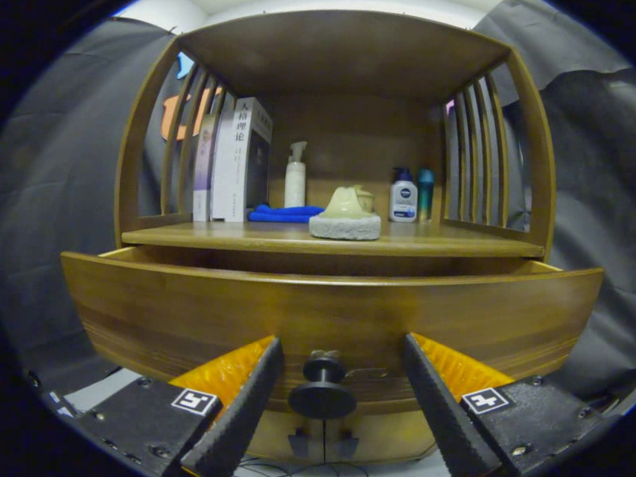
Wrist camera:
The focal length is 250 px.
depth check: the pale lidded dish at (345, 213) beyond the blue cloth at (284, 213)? no
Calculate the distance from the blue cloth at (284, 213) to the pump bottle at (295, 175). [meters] around 0.135 m
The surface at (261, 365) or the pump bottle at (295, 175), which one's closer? the surface at (261, 365)
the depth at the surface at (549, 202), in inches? around 7.7 in
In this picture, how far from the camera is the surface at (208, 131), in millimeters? around 391 mm
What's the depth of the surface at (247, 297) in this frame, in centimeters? around 14.3 cm
